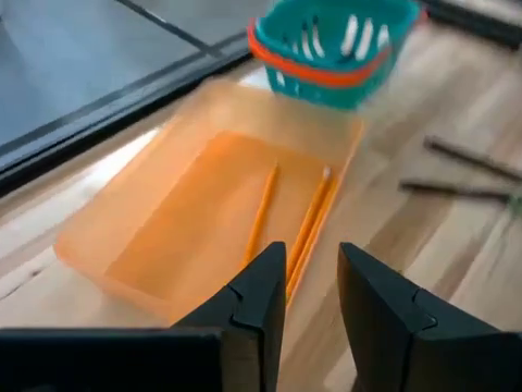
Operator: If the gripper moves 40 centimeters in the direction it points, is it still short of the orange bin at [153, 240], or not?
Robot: No
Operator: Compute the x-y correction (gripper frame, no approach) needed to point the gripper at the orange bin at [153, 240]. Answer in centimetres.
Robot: It's 14.0 centimeters left and 10.0 centimeters down.
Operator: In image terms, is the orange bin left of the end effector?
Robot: Yes
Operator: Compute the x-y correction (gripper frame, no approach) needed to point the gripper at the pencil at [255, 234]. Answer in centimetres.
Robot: Shift 4.0 centimeters left and 9.6 centimeters down.
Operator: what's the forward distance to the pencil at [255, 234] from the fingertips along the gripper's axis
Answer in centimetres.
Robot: Estimated 21.9 centimeters.
